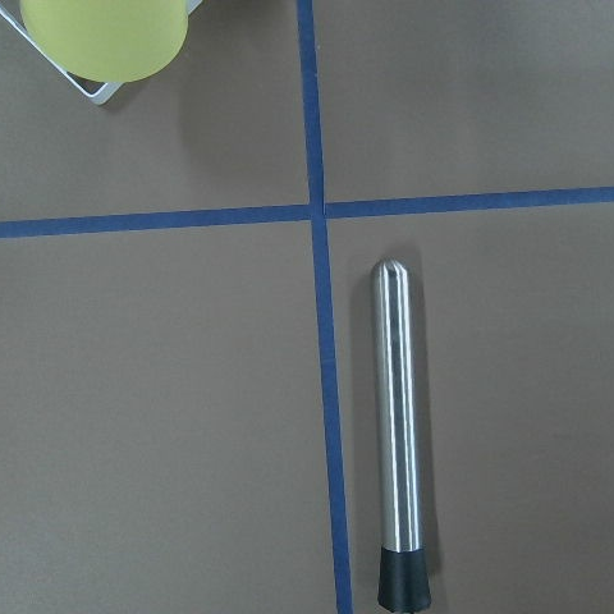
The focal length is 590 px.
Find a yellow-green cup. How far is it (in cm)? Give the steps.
Location: (124, 41)
Opposite edges: (36, 40), (183, 40)
Size in the image = 183 − 36 = 147 px
Actual size ≈ 6.7 cm
Depth = focal length × actual size ÷ size in the image = 590 × 6.7 ÷ 147 = 26.9 cm
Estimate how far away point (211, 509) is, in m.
0.370
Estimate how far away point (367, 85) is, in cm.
37.1
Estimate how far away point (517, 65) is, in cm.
37.5
